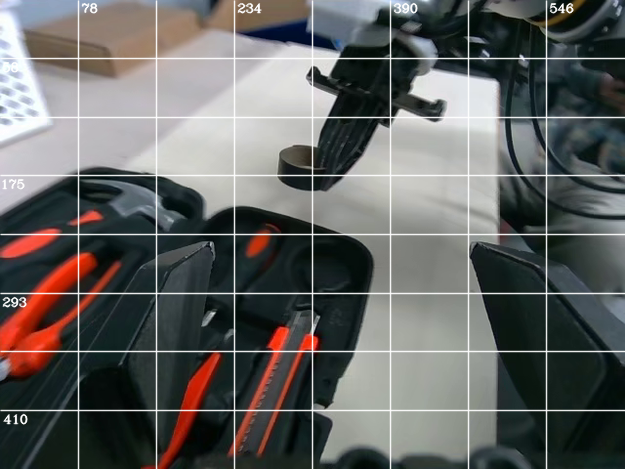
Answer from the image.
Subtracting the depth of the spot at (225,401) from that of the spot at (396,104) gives sixty-two millimetres.
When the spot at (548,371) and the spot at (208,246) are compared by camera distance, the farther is the spot at (208,246).
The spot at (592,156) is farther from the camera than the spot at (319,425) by seven hundred sixty-four millimetres.
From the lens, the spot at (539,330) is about seventy-three millimetres away.
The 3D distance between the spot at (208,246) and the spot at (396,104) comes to two hundred thirteen millimetres.
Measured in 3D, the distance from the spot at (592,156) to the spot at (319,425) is one thousand seventy-six millimetres.
